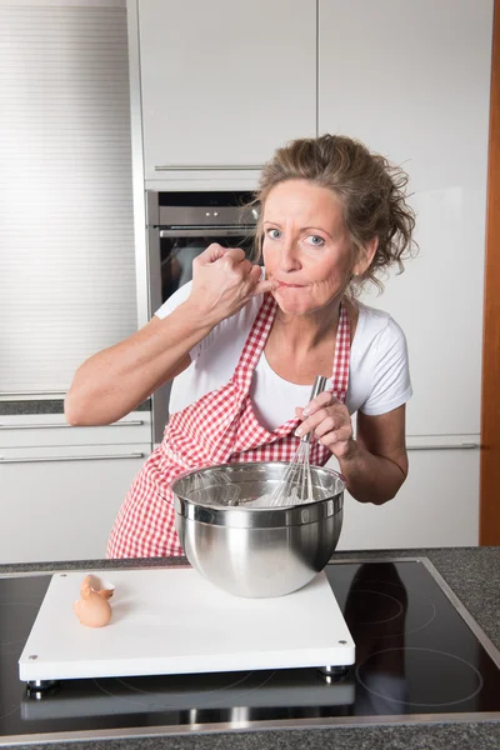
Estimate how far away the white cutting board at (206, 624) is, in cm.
88.4
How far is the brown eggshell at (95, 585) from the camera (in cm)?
95.7
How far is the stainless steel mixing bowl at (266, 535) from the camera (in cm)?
92.4
